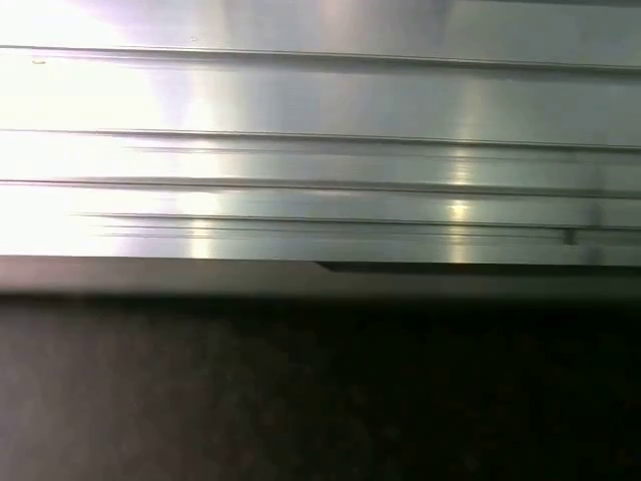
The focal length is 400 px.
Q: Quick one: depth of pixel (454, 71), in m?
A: The depth is 0.191 m.
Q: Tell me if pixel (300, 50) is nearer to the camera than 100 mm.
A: No.
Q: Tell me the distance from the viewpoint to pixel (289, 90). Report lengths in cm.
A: It's 18.8 cm away.
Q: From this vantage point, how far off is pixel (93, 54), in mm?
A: 183 mm, roughly.
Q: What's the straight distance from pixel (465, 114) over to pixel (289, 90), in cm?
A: I'd say 8.4 cm.
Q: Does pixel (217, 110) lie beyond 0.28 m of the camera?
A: No.
